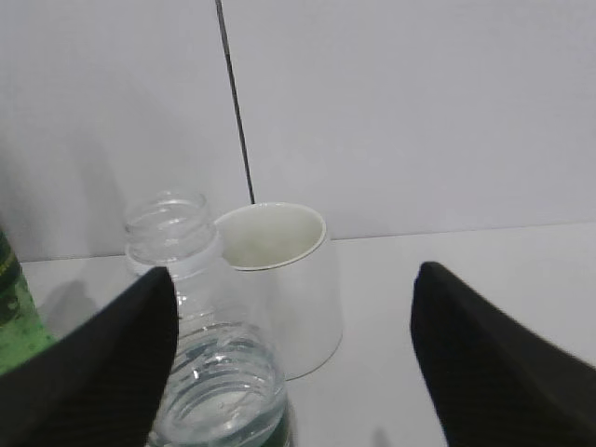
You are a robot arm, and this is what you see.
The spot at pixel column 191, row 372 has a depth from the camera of 6 inches.
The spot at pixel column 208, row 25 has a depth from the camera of 14 inches.
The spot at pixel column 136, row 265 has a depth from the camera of 6 inches.
